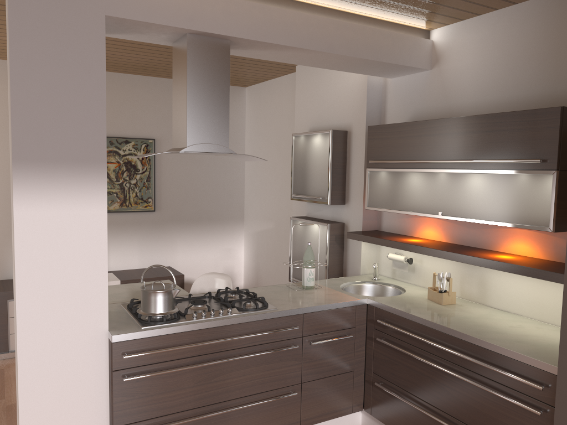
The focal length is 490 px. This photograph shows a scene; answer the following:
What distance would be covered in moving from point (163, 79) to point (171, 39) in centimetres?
281

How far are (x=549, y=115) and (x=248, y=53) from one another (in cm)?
171

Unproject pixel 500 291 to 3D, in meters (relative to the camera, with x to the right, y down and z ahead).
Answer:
(1.31, 0.48, 2.96)

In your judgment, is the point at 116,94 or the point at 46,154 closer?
the point at 46,154

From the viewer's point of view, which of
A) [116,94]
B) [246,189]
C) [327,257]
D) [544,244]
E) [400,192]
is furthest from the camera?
[246,189]

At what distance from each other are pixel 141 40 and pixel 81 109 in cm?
68

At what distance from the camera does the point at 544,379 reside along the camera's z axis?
2.15 metres

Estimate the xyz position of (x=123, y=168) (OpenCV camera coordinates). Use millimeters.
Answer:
(-1711, -470, 5243)

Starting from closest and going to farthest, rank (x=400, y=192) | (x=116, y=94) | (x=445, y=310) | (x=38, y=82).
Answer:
(x=38, y=82)
(x=445, y=310)
(x=400, y=192)
(x=116, y=94)

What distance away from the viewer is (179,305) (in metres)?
2.90

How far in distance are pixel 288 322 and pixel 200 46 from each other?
1.63 meters

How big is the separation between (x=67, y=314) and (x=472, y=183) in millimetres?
2222

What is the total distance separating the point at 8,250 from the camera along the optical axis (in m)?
4.78

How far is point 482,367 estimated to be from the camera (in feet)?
7.96

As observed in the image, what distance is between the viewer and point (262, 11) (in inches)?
107

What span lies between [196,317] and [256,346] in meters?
0.39

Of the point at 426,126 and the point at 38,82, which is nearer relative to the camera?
the point at 38,82

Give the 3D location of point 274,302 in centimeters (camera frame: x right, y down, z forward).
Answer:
(-5, 56, 303)

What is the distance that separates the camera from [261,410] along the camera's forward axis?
2840mm

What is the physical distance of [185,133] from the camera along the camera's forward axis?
104 inches

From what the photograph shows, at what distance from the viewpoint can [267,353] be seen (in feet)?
9.15

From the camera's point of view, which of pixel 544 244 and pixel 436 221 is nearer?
pixel 544 244

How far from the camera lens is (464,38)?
3.14 metres
